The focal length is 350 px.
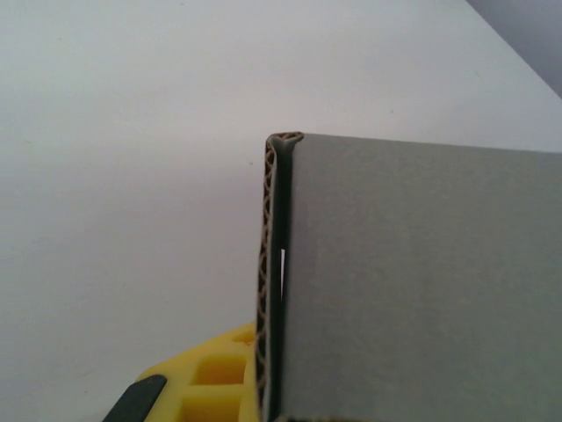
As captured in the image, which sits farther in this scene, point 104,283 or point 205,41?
point 205,41

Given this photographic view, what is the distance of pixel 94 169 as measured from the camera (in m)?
0.209

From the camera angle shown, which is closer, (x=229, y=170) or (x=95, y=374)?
(x=95, y=374)

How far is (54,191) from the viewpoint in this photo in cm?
19.4

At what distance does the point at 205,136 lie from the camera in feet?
0.825

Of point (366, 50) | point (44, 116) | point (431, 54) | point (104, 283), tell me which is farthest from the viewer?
point (431, 54)

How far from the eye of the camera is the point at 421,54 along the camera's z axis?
43.9cm

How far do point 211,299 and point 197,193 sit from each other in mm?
70

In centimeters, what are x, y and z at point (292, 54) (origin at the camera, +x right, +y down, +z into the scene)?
(1.5, -15.5, 34.1)

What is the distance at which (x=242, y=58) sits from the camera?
1.022ft

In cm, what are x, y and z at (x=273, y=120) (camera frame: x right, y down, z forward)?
(-0.4, -7.4, 28.4)

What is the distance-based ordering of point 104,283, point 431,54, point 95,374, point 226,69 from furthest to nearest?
1. point 431,54
2. point 226,69
3. point 104,283
4. point 95,374

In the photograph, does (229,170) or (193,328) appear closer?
(193,328)

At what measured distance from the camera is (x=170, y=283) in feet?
0.627

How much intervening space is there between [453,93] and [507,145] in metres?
0.088

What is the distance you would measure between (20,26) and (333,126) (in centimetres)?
24.8

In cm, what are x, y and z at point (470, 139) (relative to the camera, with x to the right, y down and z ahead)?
(21.3, -7.9, 37.9)

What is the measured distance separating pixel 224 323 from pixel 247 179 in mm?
101

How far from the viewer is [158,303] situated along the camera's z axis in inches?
7.23

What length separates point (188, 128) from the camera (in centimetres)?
25.0

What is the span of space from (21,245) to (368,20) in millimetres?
446

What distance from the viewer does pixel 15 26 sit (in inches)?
9.52
